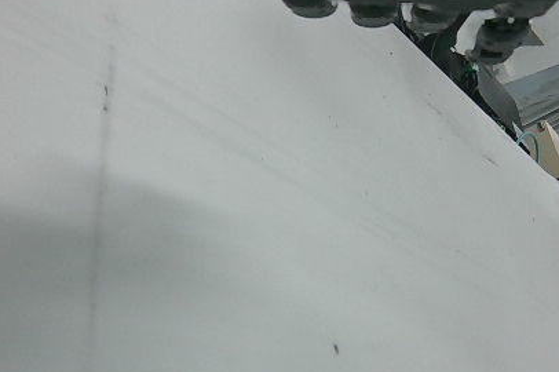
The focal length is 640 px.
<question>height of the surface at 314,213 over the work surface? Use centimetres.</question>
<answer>About 0.0 centimeters</answer>
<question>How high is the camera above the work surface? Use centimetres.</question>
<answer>About 28.1 centimeters</answer>
